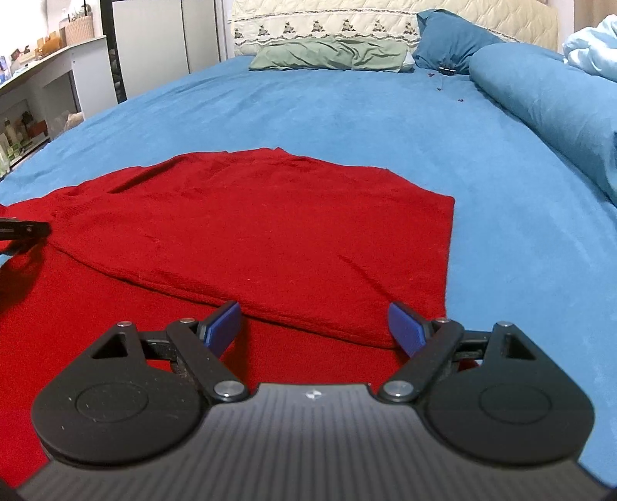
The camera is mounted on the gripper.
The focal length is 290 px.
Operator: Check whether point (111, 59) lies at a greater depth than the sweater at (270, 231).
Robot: yes
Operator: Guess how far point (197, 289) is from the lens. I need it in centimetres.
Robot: 17.8 centimetres.
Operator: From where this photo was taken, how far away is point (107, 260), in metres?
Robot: I'd estimate 0.198 metres.
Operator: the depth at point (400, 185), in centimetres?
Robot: Maybe 26.2 centimetres.
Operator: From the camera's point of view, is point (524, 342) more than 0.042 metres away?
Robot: yes
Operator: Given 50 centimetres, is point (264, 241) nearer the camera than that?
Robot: yes
